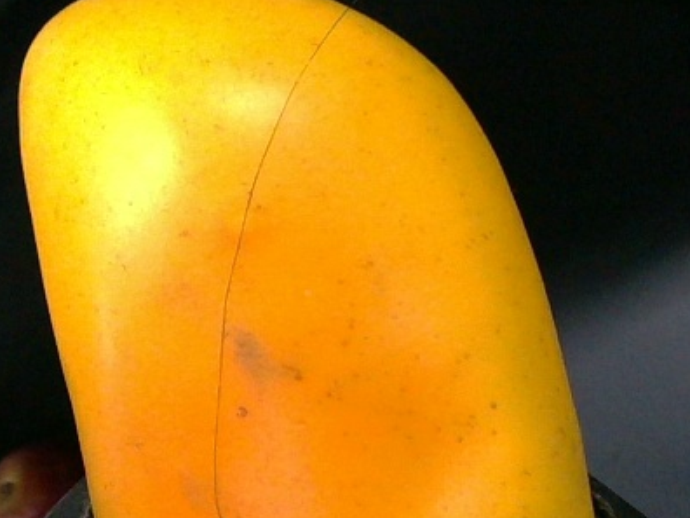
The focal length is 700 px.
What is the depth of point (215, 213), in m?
0.069
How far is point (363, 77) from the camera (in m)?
0.072
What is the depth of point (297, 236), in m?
0.069
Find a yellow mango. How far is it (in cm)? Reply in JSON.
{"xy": [323, 314], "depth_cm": 6.9}
